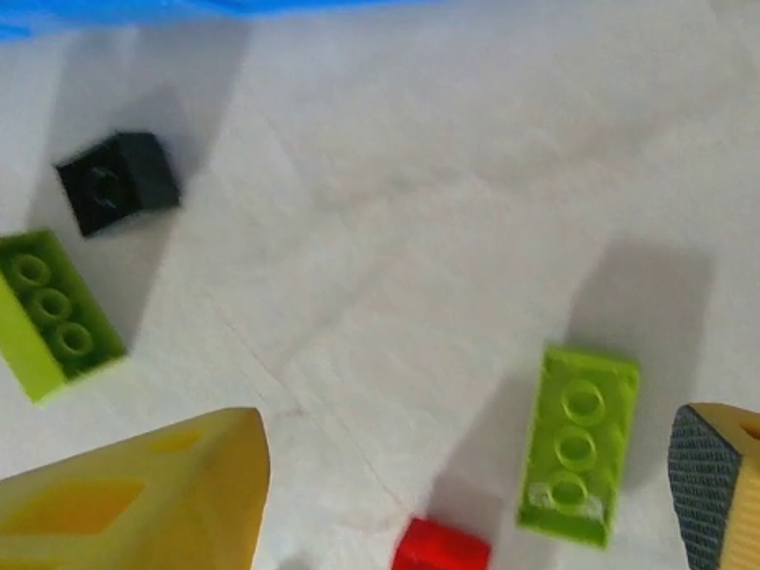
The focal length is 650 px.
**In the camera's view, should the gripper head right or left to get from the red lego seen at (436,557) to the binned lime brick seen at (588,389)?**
right

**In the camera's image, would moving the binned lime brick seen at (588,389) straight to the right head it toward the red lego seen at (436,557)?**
no

